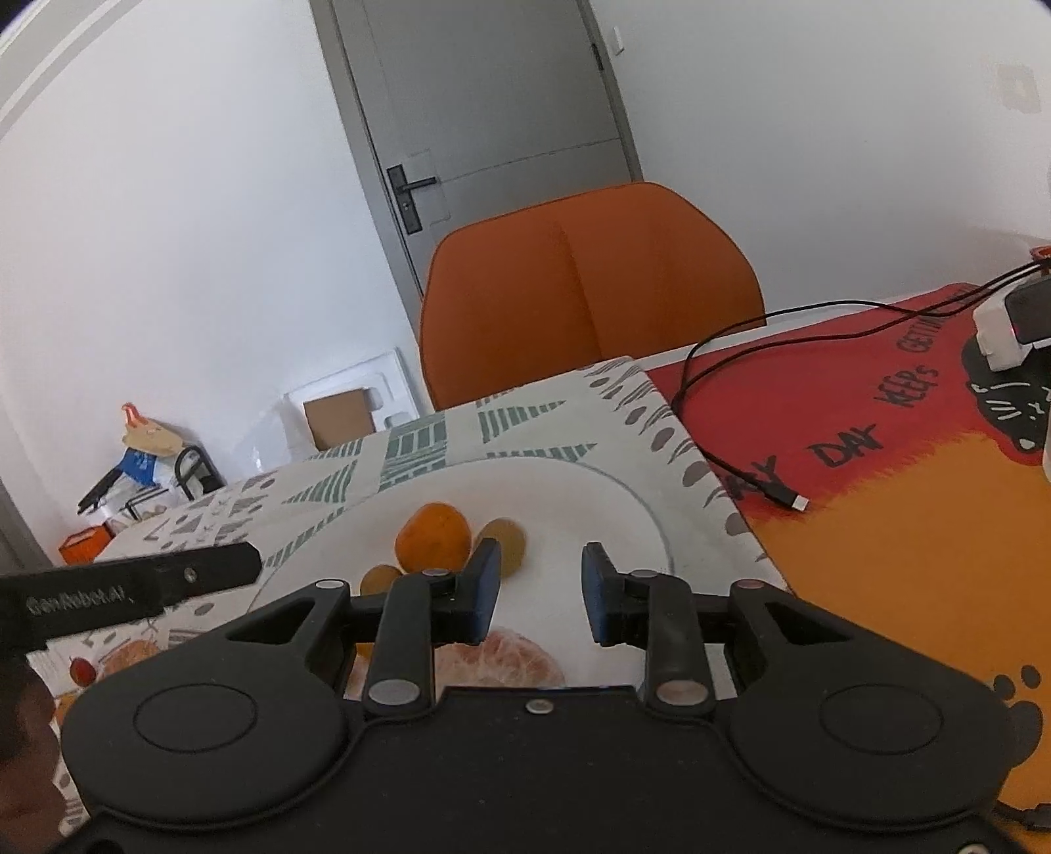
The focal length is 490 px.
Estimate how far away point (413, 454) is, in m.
0.40
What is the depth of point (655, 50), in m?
0.97
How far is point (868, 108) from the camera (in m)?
0.47
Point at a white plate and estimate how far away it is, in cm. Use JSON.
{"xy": [567, 505], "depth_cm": 23.6}
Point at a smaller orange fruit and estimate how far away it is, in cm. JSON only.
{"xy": [435, 538], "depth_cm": 22.9}
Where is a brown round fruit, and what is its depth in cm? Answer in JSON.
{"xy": [512, 544], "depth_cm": 23.1}
